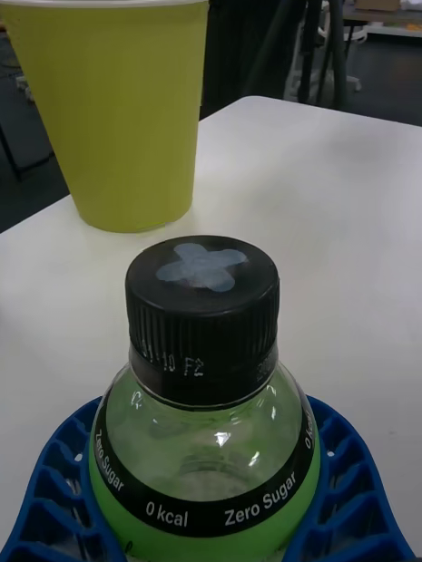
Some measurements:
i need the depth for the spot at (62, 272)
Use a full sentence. The distance between the camera and the spot at (62, 272) comes out to 39 cm.
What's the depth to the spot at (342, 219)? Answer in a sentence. The spot at (342, 219) appears at a camera distance of 47 cm.
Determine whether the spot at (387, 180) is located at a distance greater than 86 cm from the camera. no
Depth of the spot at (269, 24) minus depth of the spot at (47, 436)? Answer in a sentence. How much farther the spot at (269, 24) is than the spot at (47, 436) from the camera: 112 cm.
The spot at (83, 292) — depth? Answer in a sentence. The photo places the spot at (83, 292) at a depth of 36 cm.
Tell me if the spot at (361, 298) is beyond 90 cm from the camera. no
